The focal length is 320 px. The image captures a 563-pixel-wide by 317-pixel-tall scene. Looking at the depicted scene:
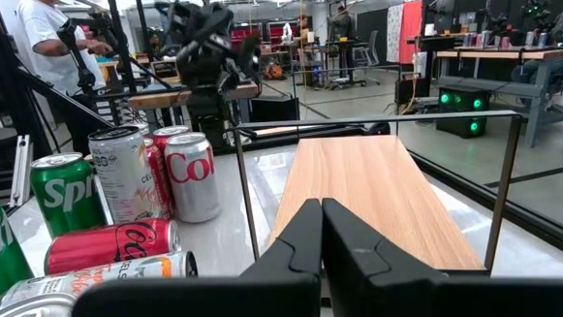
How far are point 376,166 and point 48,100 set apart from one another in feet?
2.198

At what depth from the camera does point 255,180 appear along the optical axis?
59.6 centimetres

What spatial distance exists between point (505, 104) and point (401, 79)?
3.821ft

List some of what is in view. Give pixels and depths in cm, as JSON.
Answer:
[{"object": "long pale plank", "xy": [374, 198], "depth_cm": 37.7}]

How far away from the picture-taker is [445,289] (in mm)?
34

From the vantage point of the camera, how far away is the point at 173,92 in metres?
1.605

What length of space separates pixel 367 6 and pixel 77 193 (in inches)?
186.55

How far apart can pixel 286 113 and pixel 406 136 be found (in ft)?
6.750

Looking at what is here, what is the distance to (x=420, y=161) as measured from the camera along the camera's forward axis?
0.582 metres

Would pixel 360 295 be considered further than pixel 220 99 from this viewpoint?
No

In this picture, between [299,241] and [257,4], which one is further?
[257,4]

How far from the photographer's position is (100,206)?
429 mm

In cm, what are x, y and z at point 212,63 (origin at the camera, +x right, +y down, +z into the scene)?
(-13.1, -18.1, 60.8)

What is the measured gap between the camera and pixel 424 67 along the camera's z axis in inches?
145.27

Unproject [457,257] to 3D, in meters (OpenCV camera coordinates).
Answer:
(0.153, 0.086, 0.266)

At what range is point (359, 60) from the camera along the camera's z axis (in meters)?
4.524

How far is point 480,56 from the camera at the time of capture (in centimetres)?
278.2

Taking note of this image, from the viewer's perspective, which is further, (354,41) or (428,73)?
(354,41)
